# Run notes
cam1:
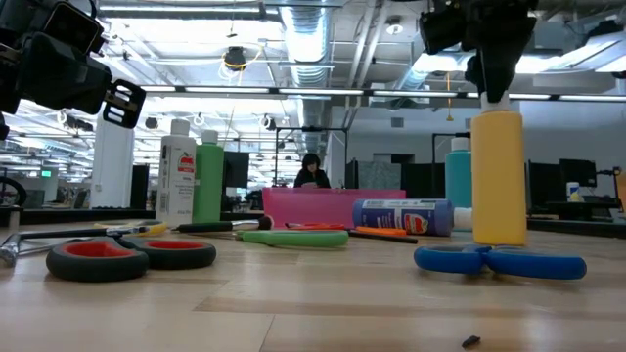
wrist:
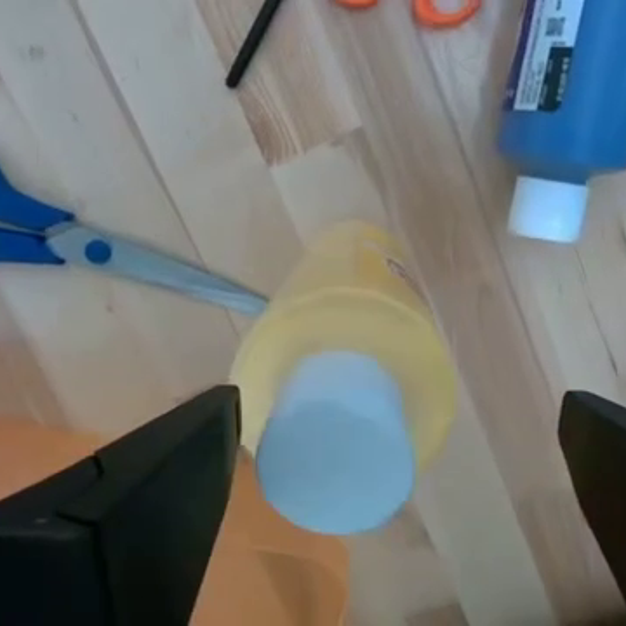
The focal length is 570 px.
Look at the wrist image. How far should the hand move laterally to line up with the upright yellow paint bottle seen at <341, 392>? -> 12 millimetres left.
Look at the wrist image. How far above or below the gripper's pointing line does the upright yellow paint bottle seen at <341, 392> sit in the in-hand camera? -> 9 millimetres up.
